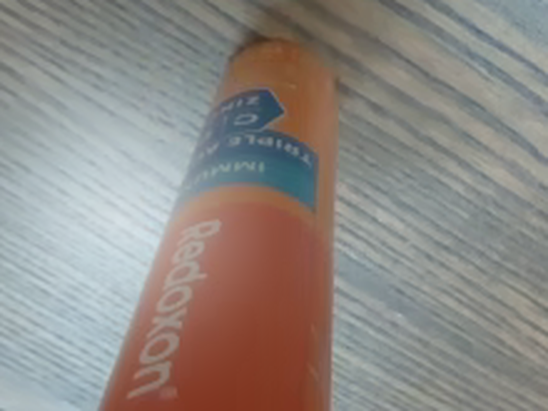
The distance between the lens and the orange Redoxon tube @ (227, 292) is 10.3 cm.
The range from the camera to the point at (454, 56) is 17.8 cm.
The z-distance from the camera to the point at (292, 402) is 9.2 cm.
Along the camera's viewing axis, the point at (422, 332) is 21.4 cm out.
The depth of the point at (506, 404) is 22.3 cm.
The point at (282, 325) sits 10.1 cm from the camera.
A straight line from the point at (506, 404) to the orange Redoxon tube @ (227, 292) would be 14.6 cm long.
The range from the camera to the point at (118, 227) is 20.9 cm.
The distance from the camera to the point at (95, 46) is 18.6 cm.
